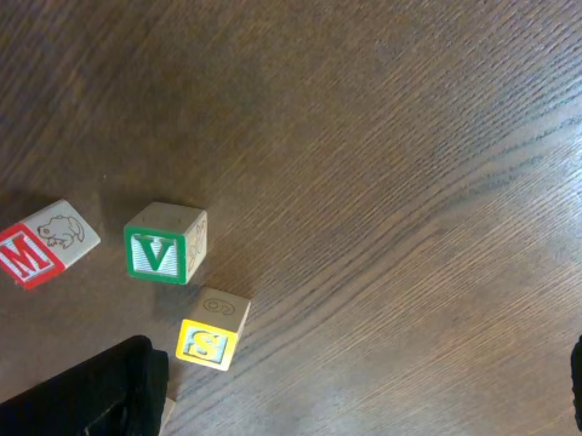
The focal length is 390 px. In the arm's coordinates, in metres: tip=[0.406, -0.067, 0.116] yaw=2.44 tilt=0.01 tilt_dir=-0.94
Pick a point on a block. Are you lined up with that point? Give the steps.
Block: pixel (39, 247)
Going straight down, the gripper lands at: (354, 186)
Offset right in the picture ≈ -0.155 m
Offset up in the picture ≈ -0.024 m
Picture right, in the arm's axes = (cos(yaw), sin(yaw)) = (cos(2.44), sin(2.44)) = (-0.764, 0.645)
Picture up, in the arm's axes = (-sin(yaw), cos(yaw)) = (-0.645, -0.764)
Move = offset right × picture right + offset up × picture up = -0.155 × (-0.764, 0.645) + (-0.024) × (-0.645, -0.764) = (0.134, -0.082) m
Goal = tip + move = (0.406, -0.067) + (0.134, -0.082) = (0.540, -0.149) m
Distance to move = √(0.134² + (-0.082)²) = 0.157 m
Lined up (within 0.02 m)? 0.157 ≥ 0.02, so no
